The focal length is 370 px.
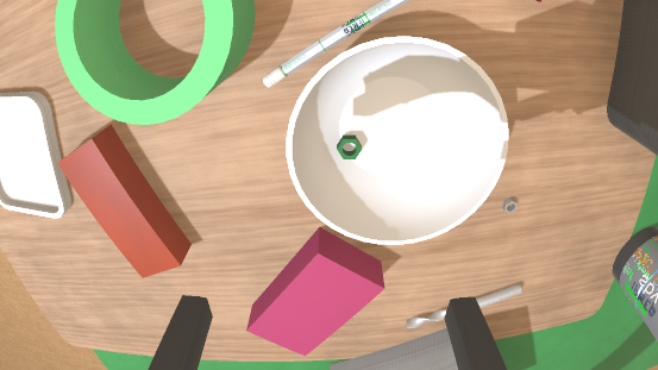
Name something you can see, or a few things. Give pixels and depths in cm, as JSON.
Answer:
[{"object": "pencil", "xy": [356, 25], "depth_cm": 18.8}, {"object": "bowl", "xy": [403, 137], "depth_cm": 22.2}, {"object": "nut", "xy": [352, 152], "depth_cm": 22.1}, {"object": "block", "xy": [315, 293], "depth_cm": 25.3}]

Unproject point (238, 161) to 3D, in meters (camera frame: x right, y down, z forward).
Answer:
(-0.059, -0.016, 0.236)

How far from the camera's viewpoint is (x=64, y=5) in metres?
0.140

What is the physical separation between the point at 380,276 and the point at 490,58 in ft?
0.540

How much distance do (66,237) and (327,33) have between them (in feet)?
0.929

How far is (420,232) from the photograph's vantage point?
0.217 meters

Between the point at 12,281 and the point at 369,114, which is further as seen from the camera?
the point at 12,281

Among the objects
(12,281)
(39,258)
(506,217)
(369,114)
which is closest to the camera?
(369,114)

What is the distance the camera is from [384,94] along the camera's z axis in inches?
8.24

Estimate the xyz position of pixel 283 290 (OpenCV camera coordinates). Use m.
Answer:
(-0.032, 0.075, 0.252)

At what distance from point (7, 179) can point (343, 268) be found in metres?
0.302

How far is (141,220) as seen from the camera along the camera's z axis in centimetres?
23.0

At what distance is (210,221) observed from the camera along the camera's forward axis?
26.0 centimetres

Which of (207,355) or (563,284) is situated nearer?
(563,284)

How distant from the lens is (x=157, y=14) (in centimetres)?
18.9

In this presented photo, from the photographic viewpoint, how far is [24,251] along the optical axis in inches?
11.34

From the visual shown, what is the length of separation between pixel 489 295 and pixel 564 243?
80mm

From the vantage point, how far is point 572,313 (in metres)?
0.314
